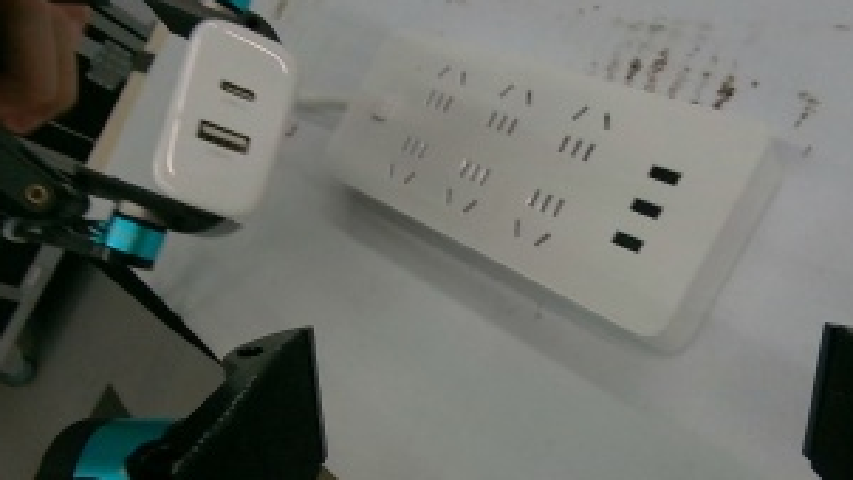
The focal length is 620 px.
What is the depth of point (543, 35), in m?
0.309
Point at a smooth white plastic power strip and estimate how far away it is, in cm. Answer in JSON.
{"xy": [566, 196], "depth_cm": 24.4}
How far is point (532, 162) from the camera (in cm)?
25.7
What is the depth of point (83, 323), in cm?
204.8
